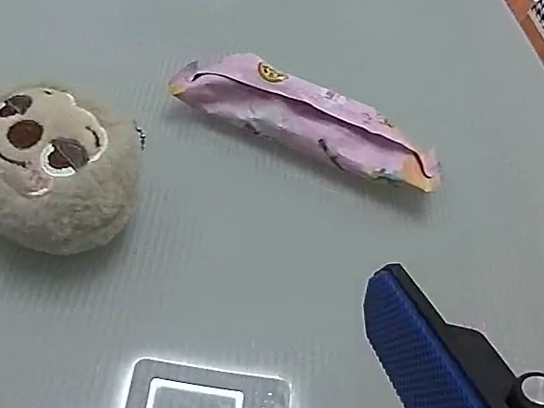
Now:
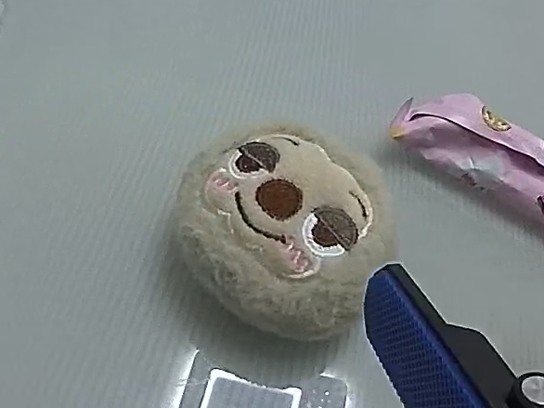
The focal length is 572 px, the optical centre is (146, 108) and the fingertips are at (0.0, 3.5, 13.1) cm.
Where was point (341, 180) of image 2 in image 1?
[80, 118]
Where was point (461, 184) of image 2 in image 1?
[246, 134]
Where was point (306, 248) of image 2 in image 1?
[41, 170]
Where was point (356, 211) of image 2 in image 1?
[88, 141]
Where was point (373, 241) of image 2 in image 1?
[102, 164]
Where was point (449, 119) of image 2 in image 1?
[225, 75]
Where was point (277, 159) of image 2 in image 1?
[29, 105]
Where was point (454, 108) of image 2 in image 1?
[232, 65]
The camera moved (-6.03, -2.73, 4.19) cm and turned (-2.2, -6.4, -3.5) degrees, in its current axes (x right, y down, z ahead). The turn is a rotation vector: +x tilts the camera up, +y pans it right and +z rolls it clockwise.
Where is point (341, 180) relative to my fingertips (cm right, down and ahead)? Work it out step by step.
In image 1: (80, 118)
Lens distortion: small
Without the rotation = (80, 118) rotated by (2.2, 6.4, 3.5) degrees = (144, 94)
Disparity in x = 144 − 341 = -197 px
Pixels from centre = 144 − 146 = -2 px
Depth = (focal length × move right − pixels from centre × move ahead) / disparity = (572 × (-6.03) − (-2) × 4.19) / (-197) = (-3449.16 − (-8.38)) / (-197) = -3440.78 / (-197) = 17.5 cm
Right of the camera ≈ 6.2 cm
Down from the camera ≈ 2.3 cm
Offset = (right, down, depth) − fingertips = (6.2, 2.3, 17.5) − (0.0, 3.5, 13.1) = (6.2, -1.2, 4.4) cm
If I closed now, would that point be between the fingertips? no
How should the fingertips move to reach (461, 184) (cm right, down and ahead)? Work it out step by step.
In image 1: (246, 134)
Lens distortion: too large to triangulate
Estimated depth ≈ 21.9 cm
Right of the camera ≈ 13.6 cm
Down from the camera ≈ 3.3 cm
Offset = (right, down, depth) − fingertips = (13.6, 3.3, 21.9) − (0.0, 3.5, 13.1) = (13.6, -0.2, 8.8) cm
If I closed now, would that point be between the fingertips? no
